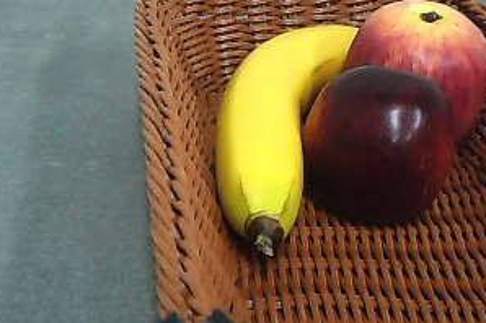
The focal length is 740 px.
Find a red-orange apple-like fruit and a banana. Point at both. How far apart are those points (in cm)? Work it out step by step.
Red-orange apple-like fruit: at (421, 46), depth ≈ 33.3 cm
Banana: at (269, 131), depth ≈ 30.8 cm
Offset across the image ≈ 8.0 cm
Depth offset = 33.3 - 30.8 = 2.5 cm
Straight-line distance = √(offset across the image² + depth offset²) = √(8.0² + 2.5²) = 8.4 cm
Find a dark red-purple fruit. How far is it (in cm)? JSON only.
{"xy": [379, 144], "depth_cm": 29.6}
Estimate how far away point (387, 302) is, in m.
0.281
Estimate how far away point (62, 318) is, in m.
0.278
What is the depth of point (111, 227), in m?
0.325
